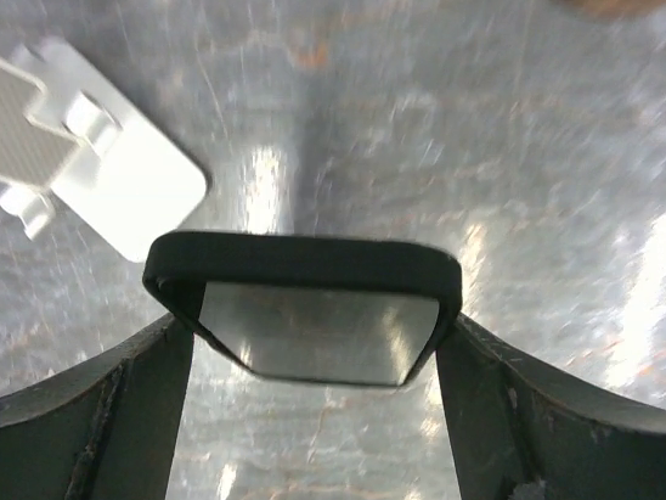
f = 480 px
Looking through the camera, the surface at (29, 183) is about 20.8 centimetres away.
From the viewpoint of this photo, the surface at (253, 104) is 24.9 centimetres away.
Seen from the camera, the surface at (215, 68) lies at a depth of 24.5 centimetres.
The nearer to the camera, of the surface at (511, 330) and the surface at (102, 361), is the surface at (102, 361).
